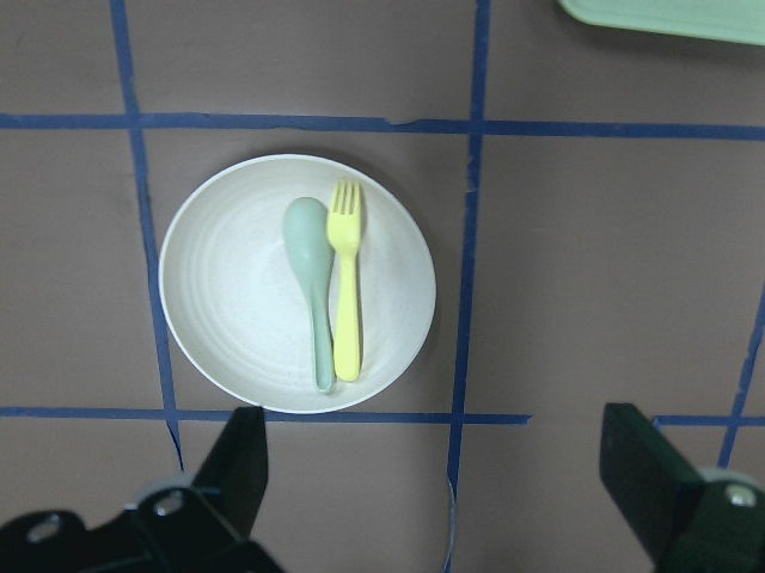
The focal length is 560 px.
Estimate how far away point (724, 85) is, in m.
0.393
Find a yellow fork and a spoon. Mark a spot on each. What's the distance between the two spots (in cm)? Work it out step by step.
Yellow fork: at (343, 220), depth ≈ 39.6 cm
Spoon: at (304, 226), depth ≈ 40.5 cm
Difference in the image plane ≈ 2.9 cm
Depth difference = 40.5 - 39.6 = 0.9 cm
Total distance = sqrt(difference in the image plane^2 + depth difference^2) = sqrt(2.9^2 + 0.9^2) = 3.0 cm
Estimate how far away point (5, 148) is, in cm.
39.6
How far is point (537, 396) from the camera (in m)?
0.470
